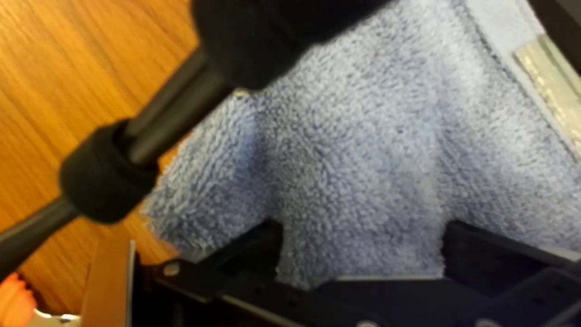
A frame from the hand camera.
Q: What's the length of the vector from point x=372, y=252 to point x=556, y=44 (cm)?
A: 10.7
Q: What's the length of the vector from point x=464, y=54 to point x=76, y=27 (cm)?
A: 16.0
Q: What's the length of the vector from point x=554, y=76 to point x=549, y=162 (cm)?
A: 3.4
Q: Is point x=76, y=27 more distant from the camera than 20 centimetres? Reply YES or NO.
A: NO.
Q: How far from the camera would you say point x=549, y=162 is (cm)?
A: 12.7
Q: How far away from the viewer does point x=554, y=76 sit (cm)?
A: 12.8
